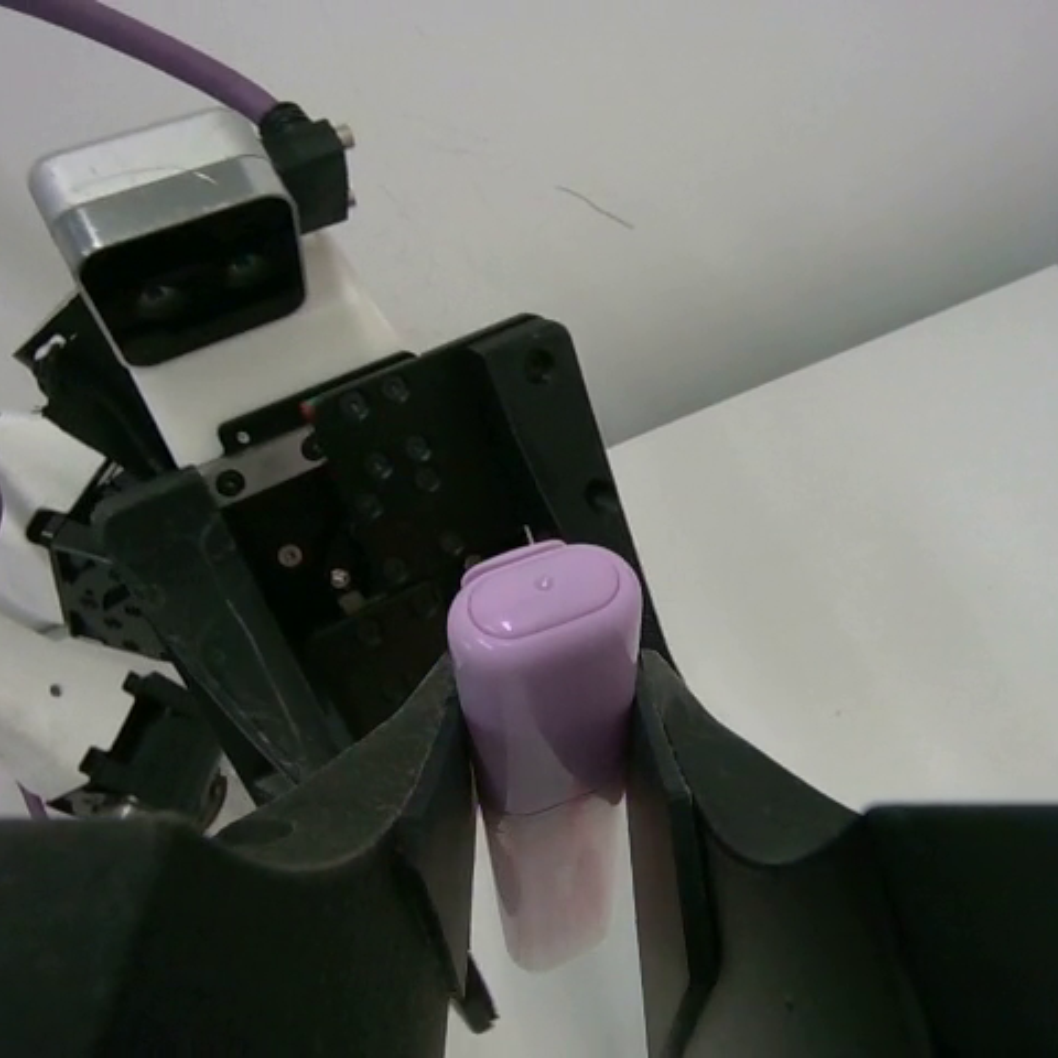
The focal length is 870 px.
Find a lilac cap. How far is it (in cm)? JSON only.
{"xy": [545, 616], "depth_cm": 10.3}
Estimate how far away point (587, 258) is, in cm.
74.0
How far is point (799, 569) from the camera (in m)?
0.60
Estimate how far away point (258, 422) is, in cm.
18.6
